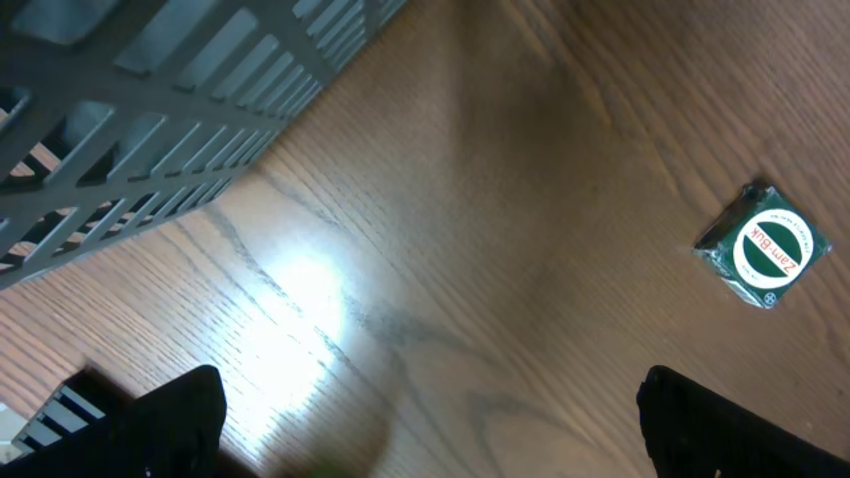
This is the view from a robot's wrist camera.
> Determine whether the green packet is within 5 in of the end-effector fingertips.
No.
